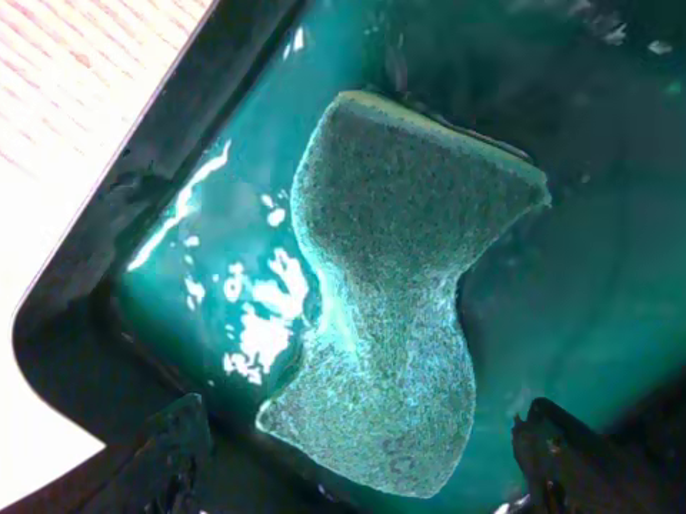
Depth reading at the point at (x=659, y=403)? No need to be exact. Close to 16cm.
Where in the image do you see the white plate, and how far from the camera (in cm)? I don't see any white plate in this image.
